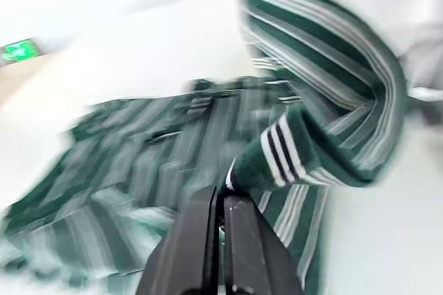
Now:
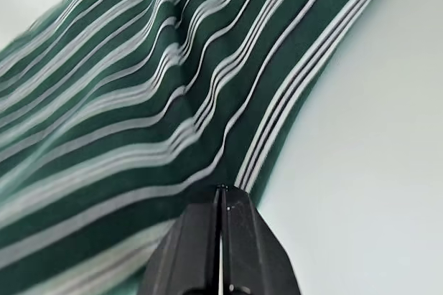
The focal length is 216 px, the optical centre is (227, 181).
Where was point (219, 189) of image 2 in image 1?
on the gripper
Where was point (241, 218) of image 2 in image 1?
on the gripper
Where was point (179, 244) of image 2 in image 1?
on the gripper
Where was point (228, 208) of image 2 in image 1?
on the gripper
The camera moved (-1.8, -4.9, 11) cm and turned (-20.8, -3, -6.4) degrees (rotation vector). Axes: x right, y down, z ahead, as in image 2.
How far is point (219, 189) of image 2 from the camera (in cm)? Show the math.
In image 1: it moves with the camera, so can't triangulate
Estimated depth ≈ 8.1 cm
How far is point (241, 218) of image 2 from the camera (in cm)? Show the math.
In image 1: it moves with the camera, so can't triangulate
Estimated depth ≈ 6.7 cm
